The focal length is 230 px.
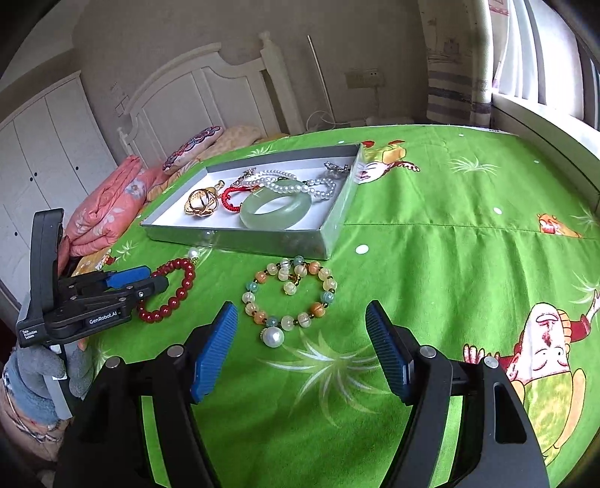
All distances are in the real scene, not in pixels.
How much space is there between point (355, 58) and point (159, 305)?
110.9 centimetres

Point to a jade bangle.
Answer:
(276, 218)

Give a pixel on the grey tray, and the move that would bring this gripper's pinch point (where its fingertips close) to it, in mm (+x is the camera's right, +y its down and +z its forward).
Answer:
[240,240], offset (-57, -43, 76)

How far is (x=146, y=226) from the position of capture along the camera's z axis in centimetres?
28.1

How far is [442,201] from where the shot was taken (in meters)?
0.19

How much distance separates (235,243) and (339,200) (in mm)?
103

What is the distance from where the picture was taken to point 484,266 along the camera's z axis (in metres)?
0.13

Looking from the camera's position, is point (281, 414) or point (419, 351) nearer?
point (419, 351)

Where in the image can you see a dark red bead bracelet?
(180, 289)

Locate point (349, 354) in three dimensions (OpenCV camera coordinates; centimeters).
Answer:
(2.8, 6.2, 12.4)

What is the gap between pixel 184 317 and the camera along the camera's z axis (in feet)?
0.59

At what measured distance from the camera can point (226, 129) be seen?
1.14 metres

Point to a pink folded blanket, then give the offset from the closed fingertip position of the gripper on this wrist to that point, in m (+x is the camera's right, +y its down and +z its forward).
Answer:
[109, 210], offset (-0.945, -0.221, 0.700)

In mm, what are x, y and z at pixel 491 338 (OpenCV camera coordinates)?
(113, 54, 96)

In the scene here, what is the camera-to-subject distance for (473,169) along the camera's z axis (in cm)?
21.7

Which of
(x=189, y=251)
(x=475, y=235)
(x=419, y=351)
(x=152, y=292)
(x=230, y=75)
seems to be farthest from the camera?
(x=230, y=75)

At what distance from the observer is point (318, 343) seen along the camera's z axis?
0.13m

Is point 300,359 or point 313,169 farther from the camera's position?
point 313,169

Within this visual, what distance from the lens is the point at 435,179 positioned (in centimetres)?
22.1

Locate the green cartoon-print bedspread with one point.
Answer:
[450, 263]

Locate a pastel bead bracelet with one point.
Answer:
[287, 322]

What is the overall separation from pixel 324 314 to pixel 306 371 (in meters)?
0.04

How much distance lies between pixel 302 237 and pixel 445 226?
121 millimetres
